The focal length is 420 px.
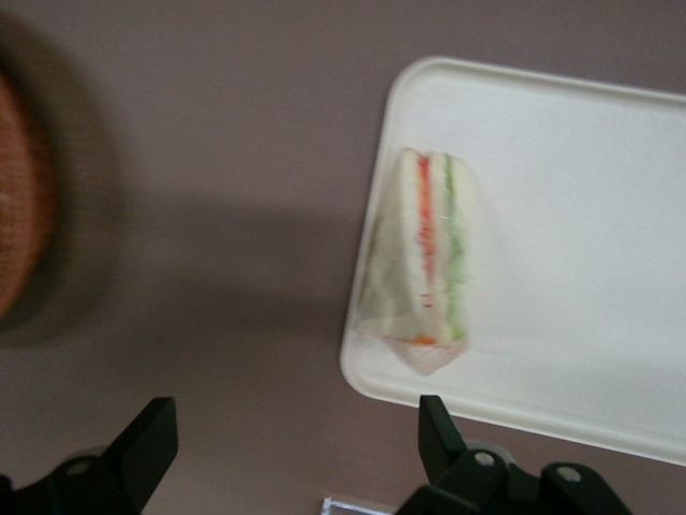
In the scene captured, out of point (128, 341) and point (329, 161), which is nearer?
point (329, 161)

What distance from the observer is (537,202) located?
31.0 cm

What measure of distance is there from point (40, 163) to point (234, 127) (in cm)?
15.0

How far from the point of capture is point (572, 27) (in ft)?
0.93

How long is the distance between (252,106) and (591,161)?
25.5 centimetres

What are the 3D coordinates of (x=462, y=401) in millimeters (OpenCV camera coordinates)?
(99, 118, 353)

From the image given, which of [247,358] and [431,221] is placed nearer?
[431,221]

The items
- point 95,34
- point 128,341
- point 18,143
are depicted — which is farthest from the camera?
point 128,341

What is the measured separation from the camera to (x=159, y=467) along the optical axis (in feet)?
0.47

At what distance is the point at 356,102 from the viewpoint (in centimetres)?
31.1

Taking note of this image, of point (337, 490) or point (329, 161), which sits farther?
point (337, 490)

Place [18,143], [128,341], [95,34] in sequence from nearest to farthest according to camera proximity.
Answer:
[18,143], [95,34], [128,341]

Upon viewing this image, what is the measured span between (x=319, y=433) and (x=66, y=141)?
0.33 m

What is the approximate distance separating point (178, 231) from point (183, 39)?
0.490ft

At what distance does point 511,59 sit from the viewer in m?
0.29

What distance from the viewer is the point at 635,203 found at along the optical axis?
30.1 centimetres

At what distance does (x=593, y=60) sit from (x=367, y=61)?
0.514 ft

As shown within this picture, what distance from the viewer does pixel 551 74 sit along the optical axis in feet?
0.95

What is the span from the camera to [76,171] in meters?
0.35

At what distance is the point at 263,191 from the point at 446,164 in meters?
0.14

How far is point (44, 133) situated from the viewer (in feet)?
1.12

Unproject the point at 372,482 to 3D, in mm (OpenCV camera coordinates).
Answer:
(24, 203, 383)

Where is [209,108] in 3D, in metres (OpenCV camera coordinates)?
(-0.107, -0.121, 0.325)
